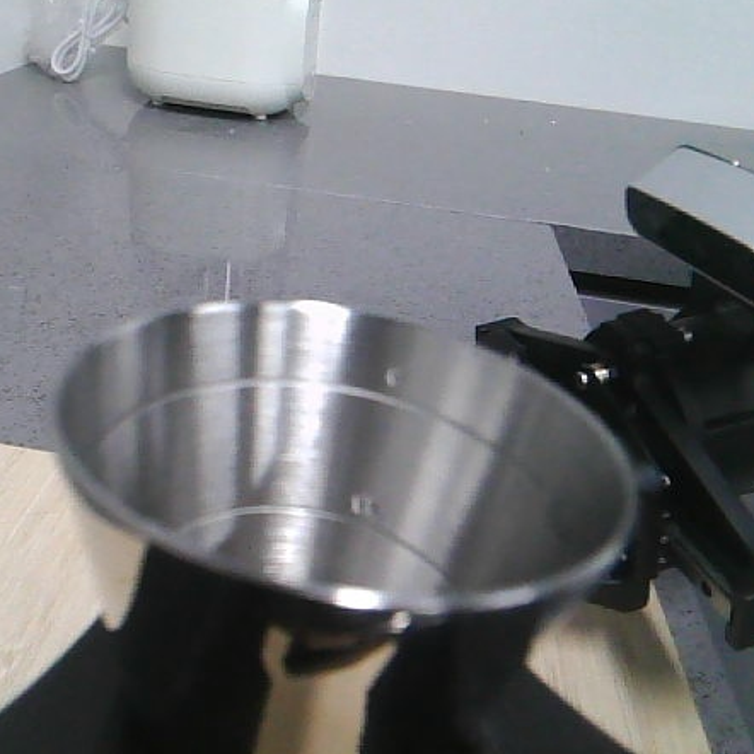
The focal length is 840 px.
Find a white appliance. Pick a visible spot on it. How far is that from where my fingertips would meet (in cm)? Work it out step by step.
Where the fingertips would meet: at (284, 604), depth ≈ 11.6 cm
White appliance: at (236, 50), depth ≈ 89.1 cm
Forward = object depth − fingertip depth = 89.1 − 11.6 = 77.5 cm
Right of the fingertips ≈ -5.4 cm
Down from the fingertips ≈ -36.5 cm
Distance = √(forward² + right² + down²) = √(77.5² + (-5.4)² + (-36.5)²) = 85.8 cm
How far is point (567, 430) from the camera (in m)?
0.084
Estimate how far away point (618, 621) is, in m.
0.284
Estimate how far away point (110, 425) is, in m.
0.080
